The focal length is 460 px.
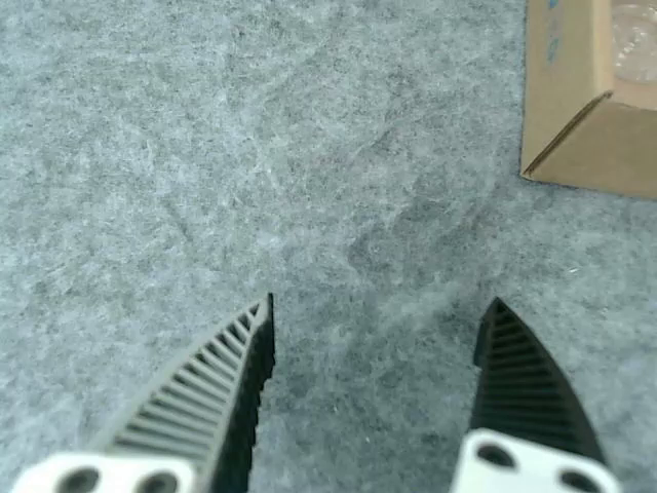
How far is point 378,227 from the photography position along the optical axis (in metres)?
0.166

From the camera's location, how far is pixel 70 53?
19.2 centimetres

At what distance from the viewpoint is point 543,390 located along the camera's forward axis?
0.312 feet

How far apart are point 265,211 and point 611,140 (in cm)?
11.4

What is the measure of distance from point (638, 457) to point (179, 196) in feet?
0.573

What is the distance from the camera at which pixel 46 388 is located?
15.3cm

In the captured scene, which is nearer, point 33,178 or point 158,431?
point 158,431

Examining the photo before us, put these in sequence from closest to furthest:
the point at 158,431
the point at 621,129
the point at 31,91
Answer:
the point at 158,431, the point at 621,129, the point at 31,91

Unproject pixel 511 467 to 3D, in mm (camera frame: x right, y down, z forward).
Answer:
(29, 35, 74)

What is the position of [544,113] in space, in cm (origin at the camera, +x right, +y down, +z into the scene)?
(7.4, -4.7, 16.0)

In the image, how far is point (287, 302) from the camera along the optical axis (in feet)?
0.520

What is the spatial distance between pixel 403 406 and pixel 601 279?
0.263 ft

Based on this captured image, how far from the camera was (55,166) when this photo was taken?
17.7 cm

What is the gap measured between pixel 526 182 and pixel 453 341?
6.7cm

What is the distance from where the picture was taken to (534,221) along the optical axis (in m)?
0.166

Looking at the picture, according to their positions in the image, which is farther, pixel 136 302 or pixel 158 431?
pixel 136 302

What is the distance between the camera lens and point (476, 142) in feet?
0.578

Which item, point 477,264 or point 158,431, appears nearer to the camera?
point 158,431

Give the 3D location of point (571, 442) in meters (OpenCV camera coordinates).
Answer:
(0.042, 0.033, 0.081)

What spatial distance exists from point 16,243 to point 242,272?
83 millimetres

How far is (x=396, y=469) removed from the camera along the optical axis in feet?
0.468

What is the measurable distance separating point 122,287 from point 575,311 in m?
0.155

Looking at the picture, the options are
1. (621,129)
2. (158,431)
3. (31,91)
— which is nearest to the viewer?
(158,431)
